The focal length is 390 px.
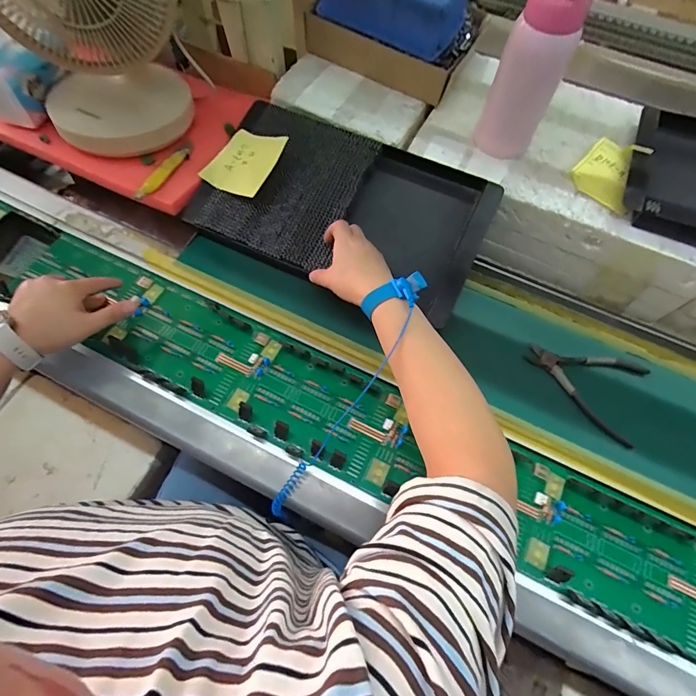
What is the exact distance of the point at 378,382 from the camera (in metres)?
0.463

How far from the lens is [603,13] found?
87.5cm

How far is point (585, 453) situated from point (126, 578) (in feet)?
1.472

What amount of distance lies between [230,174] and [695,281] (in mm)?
638

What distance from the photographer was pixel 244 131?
21.17 inches

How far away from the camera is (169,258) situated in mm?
514

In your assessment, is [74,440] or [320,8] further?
[74,440]

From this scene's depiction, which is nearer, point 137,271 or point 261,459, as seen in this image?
point 261,459

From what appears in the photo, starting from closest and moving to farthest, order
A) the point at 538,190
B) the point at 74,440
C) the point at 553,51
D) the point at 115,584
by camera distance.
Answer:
the point at 115,584
the point at 553,51
the point at 538,190
the point at 74,440

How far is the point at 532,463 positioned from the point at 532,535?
2.92 inches

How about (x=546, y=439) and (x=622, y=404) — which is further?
(x=622, y=404)

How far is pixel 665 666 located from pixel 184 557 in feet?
1.435

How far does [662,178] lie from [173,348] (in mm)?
703

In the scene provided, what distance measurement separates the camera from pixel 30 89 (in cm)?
52.0

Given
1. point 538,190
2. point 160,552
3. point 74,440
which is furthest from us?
point 74,440

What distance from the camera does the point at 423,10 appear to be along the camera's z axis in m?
0.528

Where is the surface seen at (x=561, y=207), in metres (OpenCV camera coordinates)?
(0.290, -0.192, 0.533)

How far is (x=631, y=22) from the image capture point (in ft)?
2.886

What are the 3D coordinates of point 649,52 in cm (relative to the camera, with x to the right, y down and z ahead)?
(65.3, -63.9, 84.9)

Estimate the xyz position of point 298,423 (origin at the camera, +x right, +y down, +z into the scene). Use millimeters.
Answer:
(-56, 86, 444)

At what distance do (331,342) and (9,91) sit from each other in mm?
526

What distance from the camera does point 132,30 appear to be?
0.437 metres

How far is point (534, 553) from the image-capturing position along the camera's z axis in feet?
1.310
